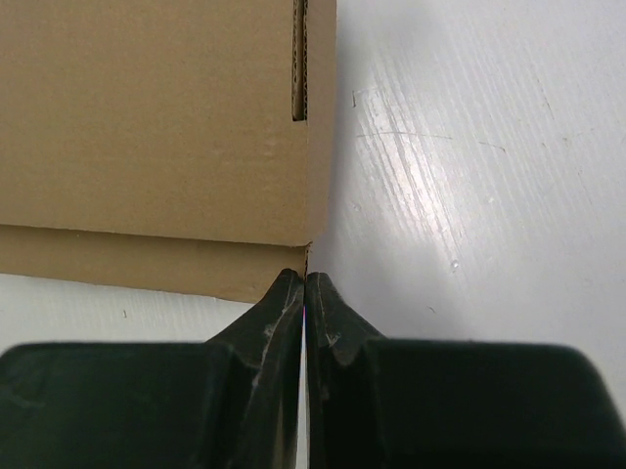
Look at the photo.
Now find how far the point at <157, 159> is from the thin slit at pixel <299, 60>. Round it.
7cm

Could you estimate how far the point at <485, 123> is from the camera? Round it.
Looks like 18cm.

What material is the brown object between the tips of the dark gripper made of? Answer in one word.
Cardboard

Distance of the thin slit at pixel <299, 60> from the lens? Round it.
Roughly 13cm.

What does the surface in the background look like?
White, scuffed and slightly shiny

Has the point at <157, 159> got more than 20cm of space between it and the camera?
nope

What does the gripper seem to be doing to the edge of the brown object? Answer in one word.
Gripping

